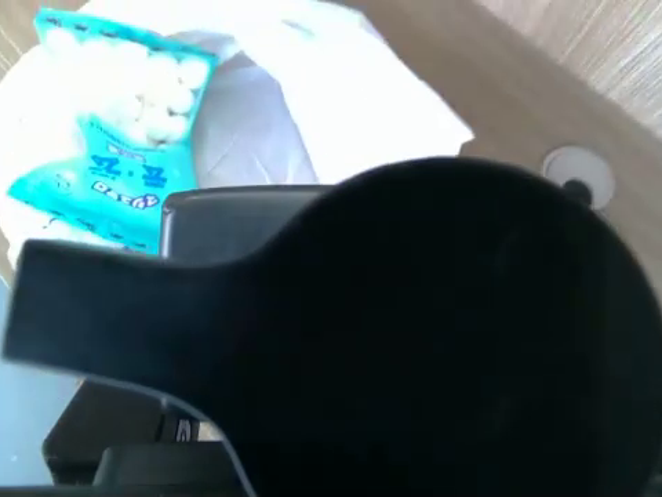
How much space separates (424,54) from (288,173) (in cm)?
18.3

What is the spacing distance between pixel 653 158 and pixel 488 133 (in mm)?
124

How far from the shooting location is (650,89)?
1.104 ft

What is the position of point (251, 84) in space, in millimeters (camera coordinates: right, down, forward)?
(-68, -139, 380)

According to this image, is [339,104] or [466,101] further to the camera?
[466,101]

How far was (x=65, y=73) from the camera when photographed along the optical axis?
299mm

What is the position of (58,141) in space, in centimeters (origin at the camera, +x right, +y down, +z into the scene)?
(-17.8, -7.0, 28.3)

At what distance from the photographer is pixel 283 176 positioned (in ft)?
1.204

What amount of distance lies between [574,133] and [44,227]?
43.1 cm

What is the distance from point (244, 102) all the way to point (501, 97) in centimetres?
23.0

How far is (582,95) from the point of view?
0.381 metres

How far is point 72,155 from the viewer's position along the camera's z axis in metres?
0.286

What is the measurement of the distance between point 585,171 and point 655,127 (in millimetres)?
58

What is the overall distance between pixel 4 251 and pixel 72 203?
0.348 feet

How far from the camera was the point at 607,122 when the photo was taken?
1.246 feet

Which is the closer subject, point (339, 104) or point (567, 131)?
point (339, 104)

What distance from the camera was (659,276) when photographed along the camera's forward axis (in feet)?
1.219

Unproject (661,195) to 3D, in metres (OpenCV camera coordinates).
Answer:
(0.271, -0.044, 0.391)

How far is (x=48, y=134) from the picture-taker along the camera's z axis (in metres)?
0.282

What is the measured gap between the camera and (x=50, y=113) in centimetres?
28.5
